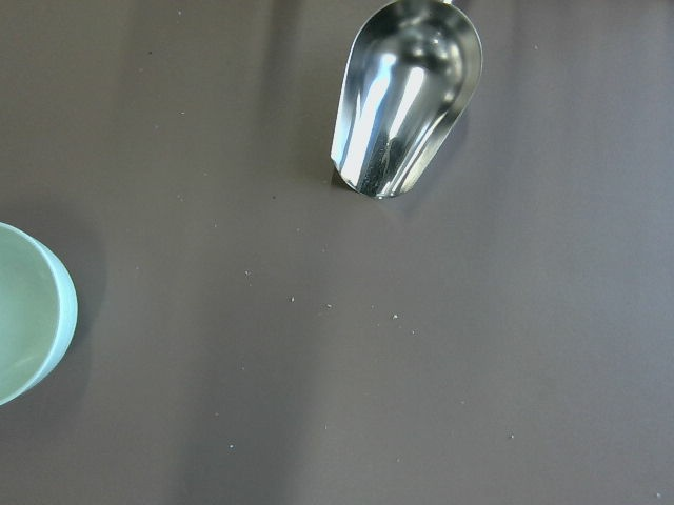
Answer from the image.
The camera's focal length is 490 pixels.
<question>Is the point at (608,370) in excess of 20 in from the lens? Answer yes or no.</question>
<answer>no</answer>
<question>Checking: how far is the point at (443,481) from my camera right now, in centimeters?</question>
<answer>Estimated at 36 cm.</answer>
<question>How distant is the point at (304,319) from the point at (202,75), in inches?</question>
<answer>Close to 9 in.</answer>
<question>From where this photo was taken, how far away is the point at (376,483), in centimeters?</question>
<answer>About 36 cm.</answer>
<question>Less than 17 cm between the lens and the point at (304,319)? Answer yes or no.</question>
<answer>no</answer>
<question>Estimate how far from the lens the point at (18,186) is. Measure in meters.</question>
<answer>The camera is 0.41 m from the point at (18,186).</answer>
